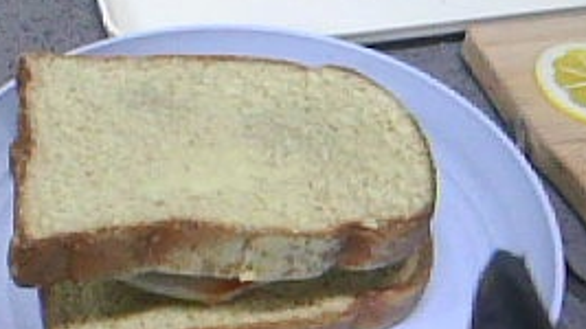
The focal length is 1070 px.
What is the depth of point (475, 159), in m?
0.416
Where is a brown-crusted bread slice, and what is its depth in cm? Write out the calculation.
Position in the image: (231, 167)
Edge pixels: (14, 169), (433, 169)
Span in the image = 433 - 14 = 419 px
True span ~ 13.9 cm
Distance = focal length * true span / span in the image = 1070 * 13.9 / 419 = 35.5 cm
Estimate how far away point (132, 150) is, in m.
0.352
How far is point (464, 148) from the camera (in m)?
0.421
